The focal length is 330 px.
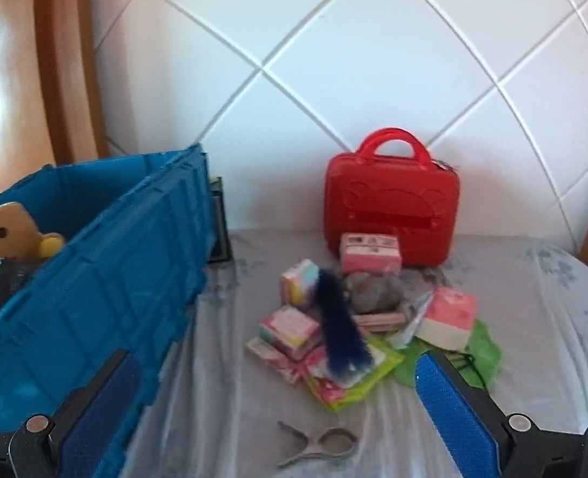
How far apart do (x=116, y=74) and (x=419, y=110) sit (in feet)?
2.595

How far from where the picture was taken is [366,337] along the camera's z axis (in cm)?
53.9

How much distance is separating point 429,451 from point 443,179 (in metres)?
0.507

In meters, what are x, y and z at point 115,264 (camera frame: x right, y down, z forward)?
(-0.181, 0.025, 0.303)

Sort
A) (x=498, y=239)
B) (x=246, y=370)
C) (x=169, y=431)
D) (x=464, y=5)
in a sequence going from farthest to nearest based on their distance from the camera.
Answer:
(x=498, y=239)
(x=464, y=5)
(x=246, y=370)
(x=169, y=431)

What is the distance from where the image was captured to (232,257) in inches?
31.48

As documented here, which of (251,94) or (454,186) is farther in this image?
(251,94)

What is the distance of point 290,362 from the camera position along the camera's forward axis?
49.8 cm

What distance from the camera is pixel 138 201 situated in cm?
37.3

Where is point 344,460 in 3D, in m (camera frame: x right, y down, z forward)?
(0.070, 0.288, 0.363)

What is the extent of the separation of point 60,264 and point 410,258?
667 mm

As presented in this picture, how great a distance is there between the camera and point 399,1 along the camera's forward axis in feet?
1.993

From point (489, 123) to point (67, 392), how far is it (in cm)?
97.3

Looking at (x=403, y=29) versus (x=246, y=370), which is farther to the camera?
(x=403, y=29)

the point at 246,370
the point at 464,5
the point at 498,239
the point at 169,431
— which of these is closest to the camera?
the point at 169,431

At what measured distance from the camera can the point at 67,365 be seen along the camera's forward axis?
0.216 metres

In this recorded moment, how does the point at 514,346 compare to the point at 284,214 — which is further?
the point at 284,214

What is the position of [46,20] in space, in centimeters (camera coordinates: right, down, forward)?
(-62.1, -57.5, 53.4)

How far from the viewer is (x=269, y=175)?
852 millimetres

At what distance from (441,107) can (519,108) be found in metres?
0.241

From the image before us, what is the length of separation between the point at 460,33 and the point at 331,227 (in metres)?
0.590

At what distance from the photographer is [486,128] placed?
0.735m

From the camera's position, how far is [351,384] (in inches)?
17.16
